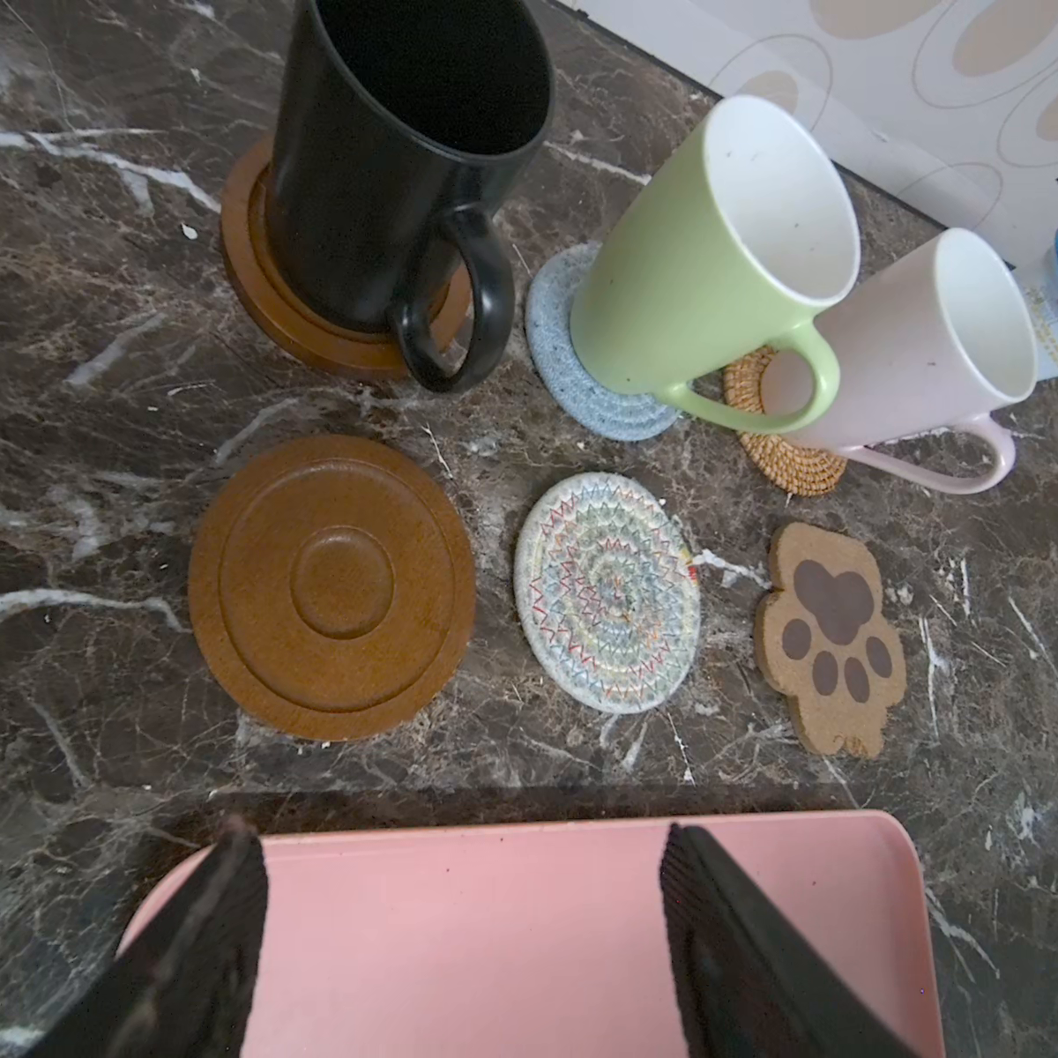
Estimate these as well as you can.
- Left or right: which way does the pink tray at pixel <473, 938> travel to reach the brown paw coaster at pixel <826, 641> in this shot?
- right
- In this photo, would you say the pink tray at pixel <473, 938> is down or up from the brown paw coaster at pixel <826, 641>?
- down
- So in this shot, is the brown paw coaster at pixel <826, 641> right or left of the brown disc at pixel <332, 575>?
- right
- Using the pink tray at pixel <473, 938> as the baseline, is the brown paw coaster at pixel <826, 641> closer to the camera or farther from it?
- farther
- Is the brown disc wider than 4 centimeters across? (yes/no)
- yes
